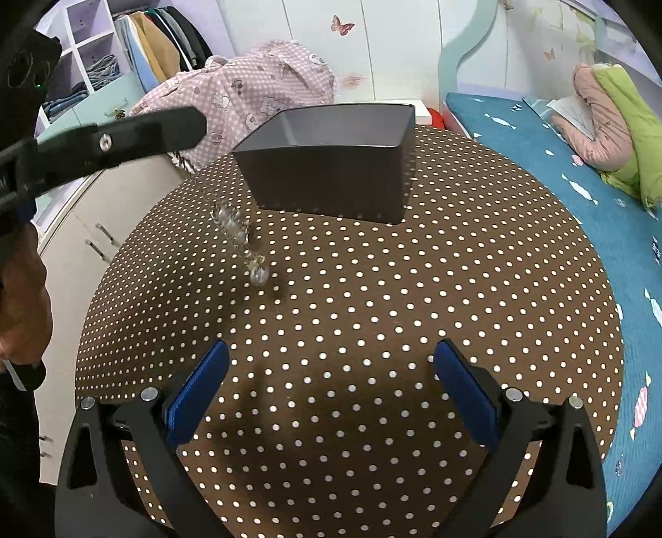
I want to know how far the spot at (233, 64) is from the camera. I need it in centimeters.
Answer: 61.0 cm.
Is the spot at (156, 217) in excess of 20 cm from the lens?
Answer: Yes.
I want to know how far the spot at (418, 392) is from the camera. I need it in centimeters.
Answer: 12.1 cm.
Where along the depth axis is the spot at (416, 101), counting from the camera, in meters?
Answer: 1.132 m.
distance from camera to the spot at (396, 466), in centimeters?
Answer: 9.9 cm.
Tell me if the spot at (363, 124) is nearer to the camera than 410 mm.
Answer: Yes.
